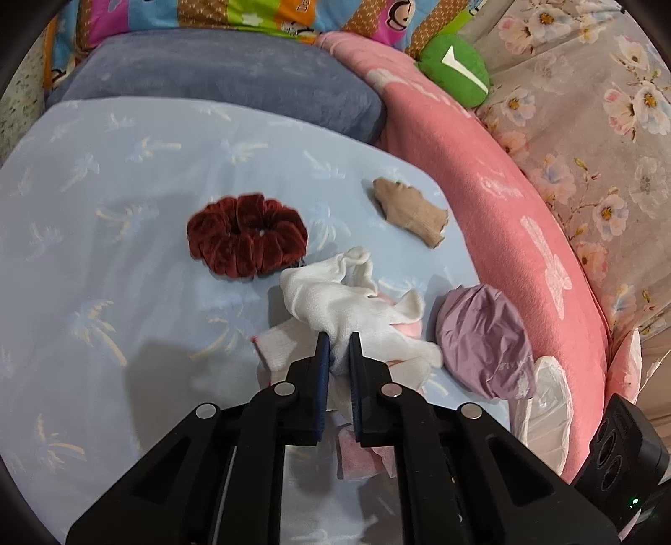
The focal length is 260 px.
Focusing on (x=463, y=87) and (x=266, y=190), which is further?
(x=463, y=87)

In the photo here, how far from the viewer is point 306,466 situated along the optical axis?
0.130 m

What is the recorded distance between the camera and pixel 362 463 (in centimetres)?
13.5

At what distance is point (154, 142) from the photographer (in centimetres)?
17.8

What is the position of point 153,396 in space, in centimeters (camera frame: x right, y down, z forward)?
(-10.9, 7.1, 10.7)

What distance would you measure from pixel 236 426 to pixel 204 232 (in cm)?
12.3

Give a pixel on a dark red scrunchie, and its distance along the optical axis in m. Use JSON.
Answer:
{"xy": [248, 234], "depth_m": 0.159}

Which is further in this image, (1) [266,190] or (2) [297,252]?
(1) [266,190]

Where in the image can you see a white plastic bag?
[545,411]

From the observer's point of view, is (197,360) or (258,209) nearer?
(197,360)

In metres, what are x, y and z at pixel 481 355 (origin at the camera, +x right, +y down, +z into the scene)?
(0.139, 0.081, 0.221)

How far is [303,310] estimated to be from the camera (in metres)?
0.137

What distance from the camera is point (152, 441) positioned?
94 millimetres

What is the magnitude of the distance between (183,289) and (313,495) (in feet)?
0.525

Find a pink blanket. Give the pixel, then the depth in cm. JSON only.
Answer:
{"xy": [503, 201], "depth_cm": 40.9}

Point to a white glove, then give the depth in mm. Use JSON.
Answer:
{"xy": [336, 301], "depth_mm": 146}

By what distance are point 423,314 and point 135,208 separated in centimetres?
26.8

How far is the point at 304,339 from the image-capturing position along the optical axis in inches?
5.79

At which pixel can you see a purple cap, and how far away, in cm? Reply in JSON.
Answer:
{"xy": [487, 340], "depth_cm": 22.2}

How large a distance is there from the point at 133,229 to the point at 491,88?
1.308 m

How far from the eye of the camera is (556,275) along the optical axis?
1.373 feet

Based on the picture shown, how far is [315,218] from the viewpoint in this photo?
0.225 meters

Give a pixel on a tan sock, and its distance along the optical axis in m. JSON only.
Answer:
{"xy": [409, 209], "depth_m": 0.255}
